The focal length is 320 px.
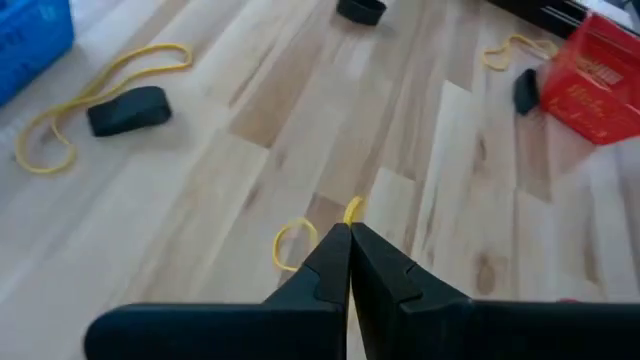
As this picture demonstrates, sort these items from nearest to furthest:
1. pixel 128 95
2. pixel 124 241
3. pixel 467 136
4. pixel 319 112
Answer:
pixel 124 241
pixel 128 95
pixel 319 112
pixel 467 136

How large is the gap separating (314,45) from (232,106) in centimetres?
11.6

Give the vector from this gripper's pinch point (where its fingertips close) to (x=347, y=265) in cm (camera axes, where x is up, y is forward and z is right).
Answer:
(0.0, -3.6, -0.4)

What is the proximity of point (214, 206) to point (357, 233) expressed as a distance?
0.157 metres

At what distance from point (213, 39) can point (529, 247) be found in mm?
337

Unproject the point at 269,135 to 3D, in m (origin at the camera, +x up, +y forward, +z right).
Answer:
(0.038, 0.264, -0.043)

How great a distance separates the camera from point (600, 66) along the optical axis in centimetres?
42.9

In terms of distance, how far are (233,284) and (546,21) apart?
537 mm

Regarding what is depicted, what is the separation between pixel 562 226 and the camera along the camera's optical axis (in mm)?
302

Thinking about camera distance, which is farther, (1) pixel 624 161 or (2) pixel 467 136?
(1) pixel 624 161

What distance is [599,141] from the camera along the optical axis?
365mm

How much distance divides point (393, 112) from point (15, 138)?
291 millimetres

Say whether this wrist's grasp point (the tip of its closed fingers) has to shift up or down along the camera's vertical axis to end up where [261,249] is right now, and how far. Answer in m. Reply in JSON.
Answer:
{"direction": "down", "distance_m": 0.027}

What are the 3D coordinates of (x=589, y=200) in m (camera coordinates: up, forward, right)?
(-0.018, 0.328, 0.274)

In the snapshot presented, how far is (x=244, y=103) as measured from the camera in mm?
272

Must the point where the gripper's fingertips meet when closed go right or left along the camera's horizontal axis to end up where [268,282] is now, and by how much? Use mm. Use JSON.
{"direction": "left", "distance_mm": 45}

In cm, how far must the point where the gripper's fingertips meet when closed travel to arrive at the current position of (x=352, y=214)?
14.2

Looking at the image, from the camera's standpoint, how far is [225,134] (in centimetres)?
25.4

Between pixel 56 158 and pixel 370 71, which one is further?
pixel 370 71

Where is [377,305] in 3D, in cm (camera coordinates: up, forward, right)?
(-2.7, 7.1, 1.2)

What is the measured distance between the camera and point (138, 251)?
201 mm

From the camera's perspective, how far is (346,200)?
0.255m

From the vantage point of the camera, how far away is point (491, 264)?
10.39 inches

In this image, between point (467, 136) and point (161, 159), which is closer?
point (161, 159)

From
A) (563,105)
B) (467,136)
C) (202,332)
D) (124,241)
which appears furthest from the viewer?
(563,105)

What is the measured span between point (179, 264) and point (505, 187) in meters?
0.287

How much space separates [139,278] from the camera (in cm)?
19.5
